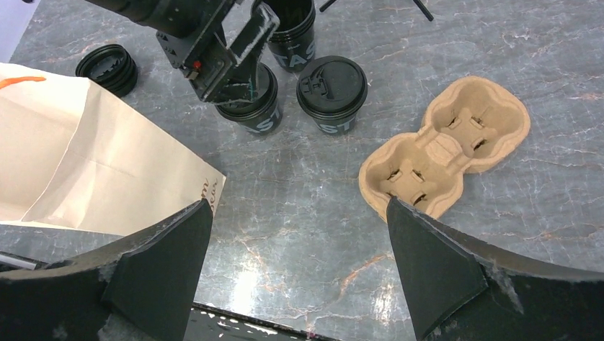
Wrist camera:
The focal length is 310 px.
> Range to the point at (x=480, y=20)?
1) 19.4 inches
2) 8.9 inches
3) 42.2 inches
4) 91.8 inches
1
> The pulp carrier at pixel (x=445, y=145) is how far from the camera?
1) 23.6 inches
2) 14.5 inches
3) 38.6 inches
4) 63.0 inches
2
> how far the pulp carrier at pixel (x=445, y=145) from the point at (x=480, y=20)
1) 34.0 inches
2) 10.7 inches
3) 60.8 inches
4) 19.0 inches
2
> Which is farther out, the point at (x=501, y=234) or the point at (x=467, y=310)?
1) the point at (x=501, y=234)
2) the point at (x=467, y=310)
1
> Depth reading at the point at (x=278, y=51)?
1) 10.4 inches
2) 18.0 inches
2
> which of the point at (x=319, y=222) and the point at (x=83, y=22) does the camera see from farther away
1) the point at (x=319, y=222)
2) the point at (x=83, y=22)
2
